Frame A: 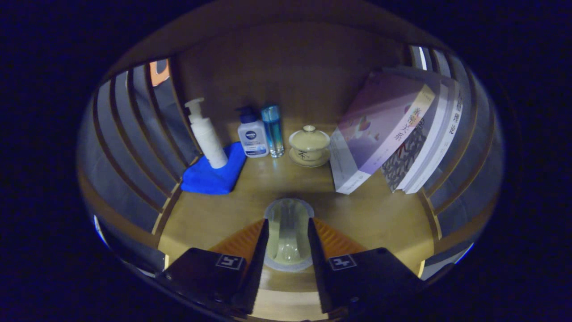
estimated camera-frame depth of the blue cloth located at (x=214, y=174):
264mm
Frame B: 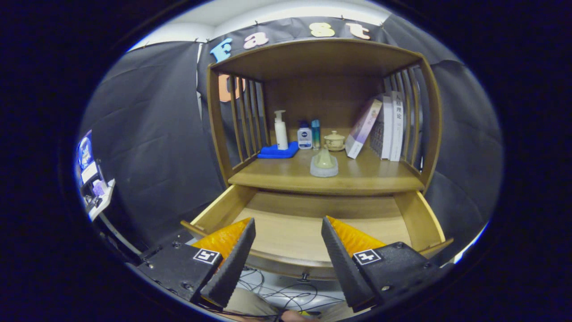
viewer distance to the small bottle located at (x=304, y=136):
572mm
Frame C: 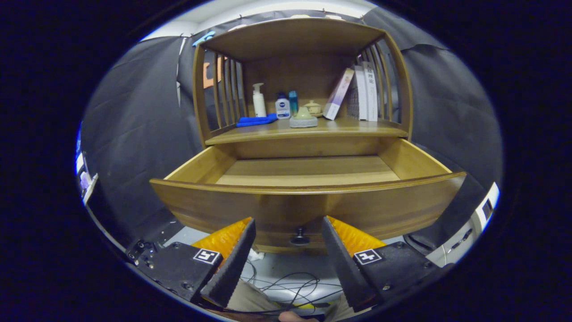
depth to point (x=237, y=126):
494mm
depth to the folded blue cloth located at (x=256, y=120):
489mm
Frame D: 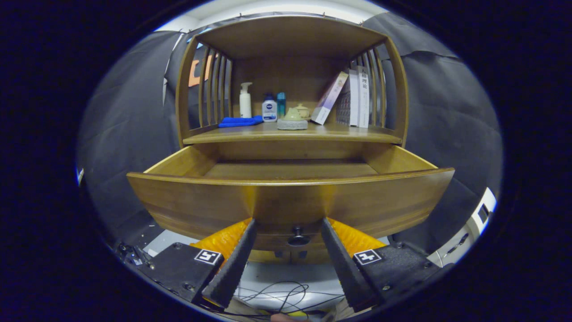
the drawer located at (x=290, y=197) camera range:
125mm
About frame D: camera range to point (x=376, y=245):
75mm
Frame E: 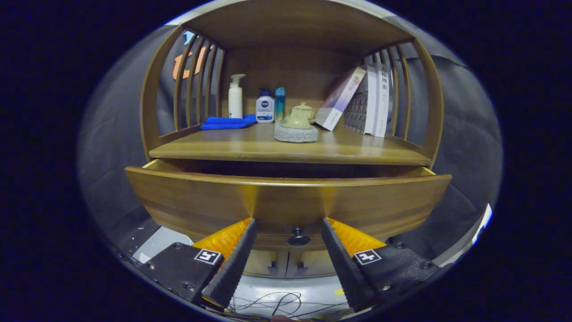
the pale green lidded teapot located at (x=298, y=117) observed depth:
216mm
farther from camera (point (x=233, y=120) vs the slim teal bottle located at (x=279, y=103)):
The slim teal bottle located at (x=279, y=103)
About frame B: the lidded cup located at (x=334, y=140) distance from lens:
505mm
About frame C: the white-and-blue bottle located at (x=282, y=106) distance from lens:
555mm
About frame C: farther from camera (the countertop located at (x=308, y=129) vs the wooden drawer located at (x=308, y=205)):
The countertop
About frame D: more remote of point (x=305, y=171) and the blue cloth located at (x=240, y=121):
The blue cloth located at (x=240, y=121)
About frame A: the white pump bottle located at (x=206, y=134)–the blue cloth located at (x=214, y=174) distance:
94mm
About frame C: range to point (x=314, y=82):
519mm
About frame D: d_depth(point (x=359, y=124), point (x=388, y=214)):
284mm
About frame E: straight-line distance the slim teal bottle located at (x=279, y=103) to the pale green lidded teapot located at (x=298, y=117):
251mm
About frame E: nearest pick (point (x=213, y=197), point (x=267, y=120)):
Point (x=213, y=197)
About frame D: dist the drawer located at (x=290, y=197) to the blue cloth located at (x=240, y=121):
412mm
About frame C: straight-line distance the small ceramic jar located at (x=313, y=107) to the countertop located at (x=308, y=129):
256mm
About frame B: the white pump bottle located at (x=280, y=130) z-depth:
546mm
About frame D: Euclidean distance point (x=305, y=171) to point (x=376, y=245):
301mm
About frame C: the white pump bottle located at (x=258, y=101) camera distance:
514mm
